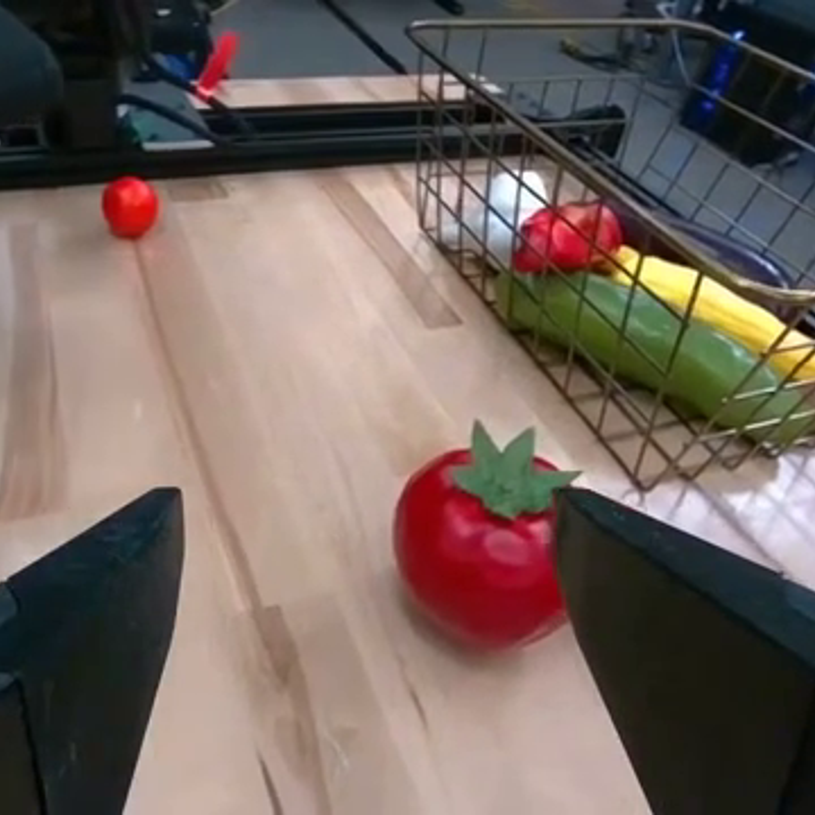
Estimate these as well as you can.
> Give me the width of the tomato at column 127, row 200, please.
3 centimetres.
